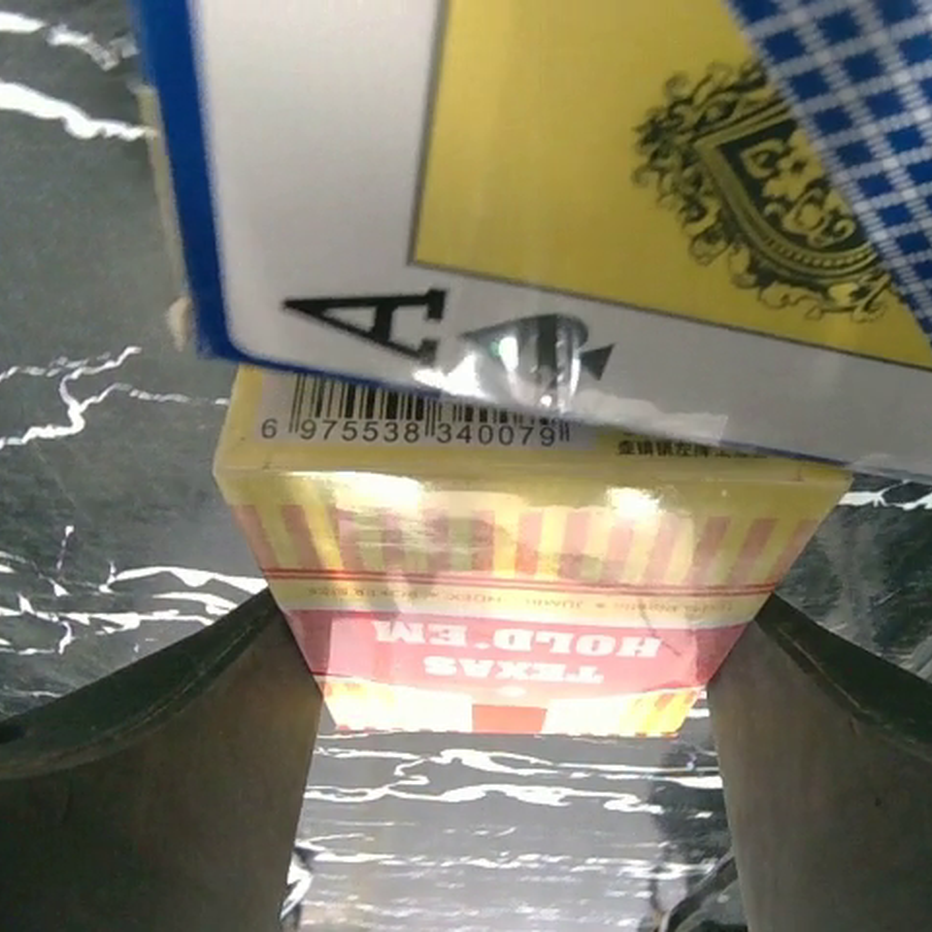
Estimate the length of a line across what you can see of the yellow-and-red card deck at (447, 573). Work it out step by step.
True size ≈ 6.3 cm
Opposite edges: (248, 539), (743, 625)
Apparent size = √((743 − 248)² + (625 − 539)²) = 502 px
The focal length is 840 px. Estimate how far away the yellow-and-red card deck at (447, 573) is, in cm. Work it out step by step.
Depth = focal length × true size ÷ apparent size = 840 × 6.3 ÷ 502 = 10.5 cm
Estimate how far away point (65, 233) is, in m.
0.092
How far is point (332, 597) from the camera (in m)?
0.105
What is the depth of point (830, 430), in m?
0.079
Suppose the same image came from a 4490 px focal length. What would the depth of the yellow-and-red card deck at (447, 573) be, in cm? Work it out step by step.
Depth = focal length × true size ÷ apparent size = 4490 × 6.3 ÷ 502 = 56.3 cm
